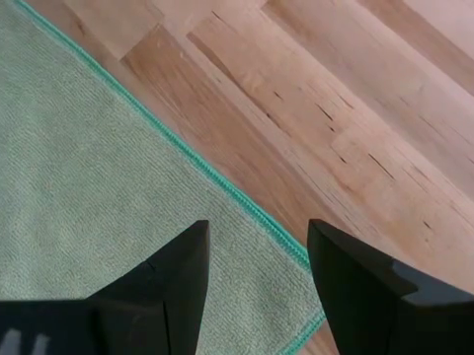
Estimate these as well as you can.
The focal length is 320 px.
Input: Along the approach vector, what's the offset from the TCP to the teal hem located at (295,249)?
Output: approximately 66 mm
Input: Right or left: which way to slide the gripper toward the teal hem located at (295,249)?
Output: right
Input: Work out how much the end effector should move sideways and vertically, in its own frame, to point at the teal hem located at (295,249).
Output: 26 mm right, 49 mm down
